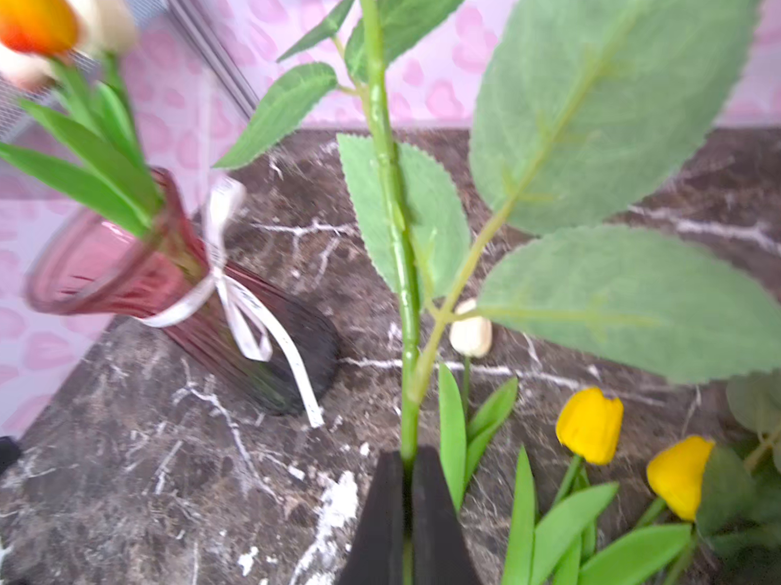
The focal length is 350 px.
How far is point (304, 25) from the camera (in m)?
0.512
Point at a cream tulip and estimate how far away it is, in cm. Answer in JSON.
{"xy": [107, 7], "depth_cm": 17.7}
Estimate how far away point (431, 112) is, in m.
0.529
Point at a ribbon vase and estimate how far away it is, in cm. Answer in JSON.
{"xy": [166, 279], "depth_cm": 21.1}
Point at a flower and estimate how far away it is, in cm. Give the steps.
Position in the image: (587, 429)
Opposite edges: (576, 453), (606, 398)
Size in the image = √((606 - 576)² + (453 - 398)²) = 63 px
Actual size ≈ 4.1 cm
Distance = focal length × actual size / size in the image = 350 × 4.1 / 63 = 22.8 cm
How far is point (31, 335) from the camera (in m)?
0.508
